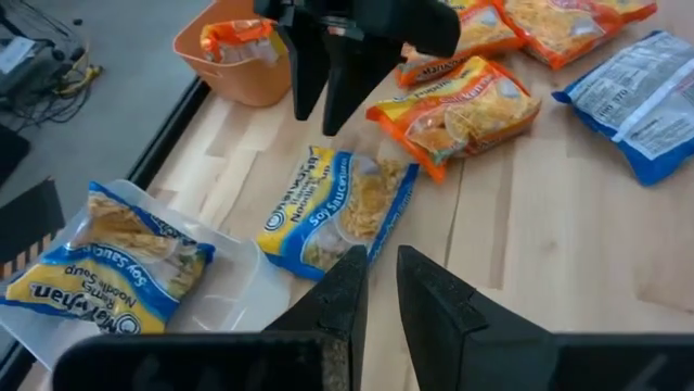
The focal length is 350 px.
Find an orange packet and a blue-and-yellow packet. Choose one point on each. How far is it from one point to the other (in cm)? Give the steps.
Orange packet: pixel (565, 27), depth ≈ 36.2 cm
Blue-and-yellow packet: pixel (114, 280), depth ≈ 29.0 cm
Difference across the image ≈ 48.7 cm
Depth difference = 36.2 - 29.0 = 7.2 cm
Straight-line distance = sqrt(difference across the image^2 + depth difference^2) = sqrt(48.7^2 + 7.2^2) = 49.2 cm
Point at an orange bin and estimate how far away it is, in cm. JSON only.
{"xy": [249, 82], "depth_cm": 41.2}
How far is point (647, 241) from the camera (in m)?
0.262
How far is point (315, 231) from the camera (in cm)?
29.1
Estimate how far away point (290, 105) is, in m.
0.438
